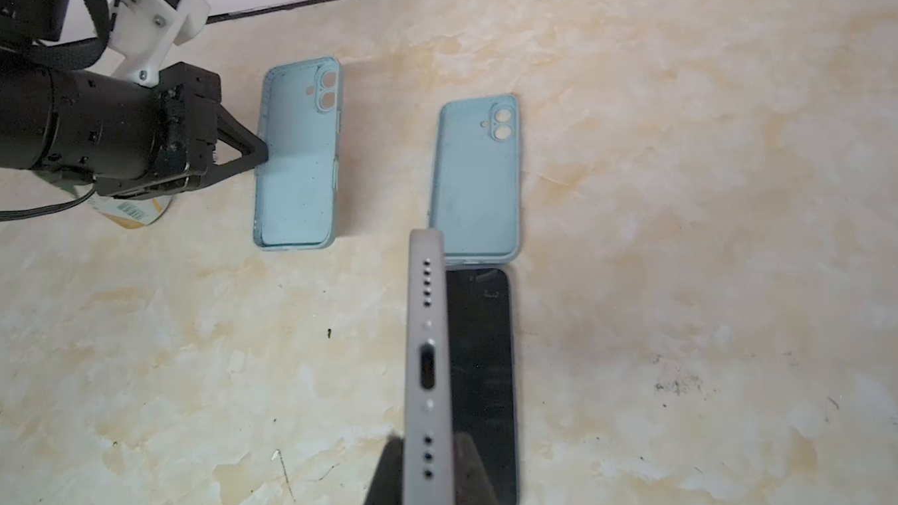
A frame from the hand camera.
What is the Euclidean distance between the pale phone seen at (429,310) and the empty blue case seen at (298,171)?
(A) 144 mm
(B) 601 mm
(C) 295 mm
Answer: C
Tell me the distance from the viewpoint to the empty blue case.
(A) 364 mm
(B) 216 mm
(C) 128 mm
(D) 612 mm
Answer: A
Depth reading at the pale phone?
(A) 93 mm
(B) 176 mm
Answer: A
